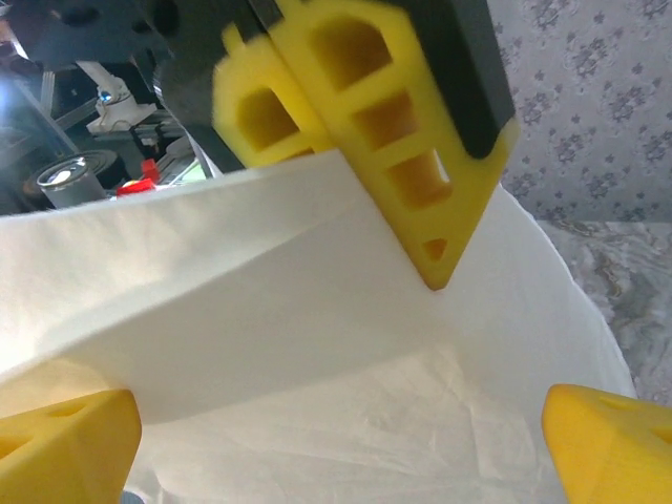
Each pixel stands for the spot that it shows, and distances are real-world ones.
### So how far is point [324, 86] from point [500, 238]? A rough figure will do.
Roughly 7cm.

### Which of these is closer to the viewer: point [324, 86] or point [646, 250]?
Point [324, 86].

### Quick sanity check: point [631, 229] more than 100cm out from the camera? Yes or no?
No.

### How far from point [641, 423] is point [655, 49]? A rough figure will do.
Roughly 63cm.

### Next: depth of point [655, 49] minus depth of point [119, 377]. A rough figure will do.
Roughly 42cm.

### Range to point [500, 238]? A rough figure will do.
Roughly 11cm.

